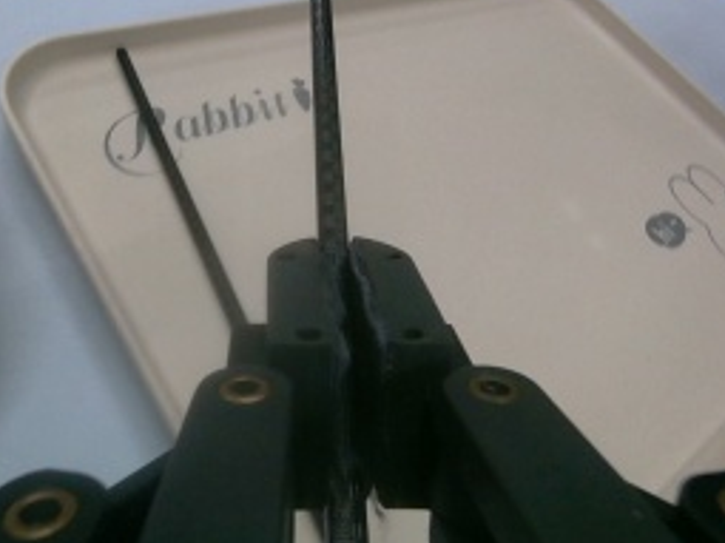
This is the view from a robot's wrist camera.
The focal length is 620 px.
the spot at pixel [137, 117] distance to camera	23.0 cm
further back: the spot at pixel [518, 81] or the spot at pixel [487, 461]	The spot at pixel [518, 81]
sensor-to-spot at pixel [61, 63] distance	22.6 cm
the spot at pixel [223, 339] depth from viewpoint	19.7 cm
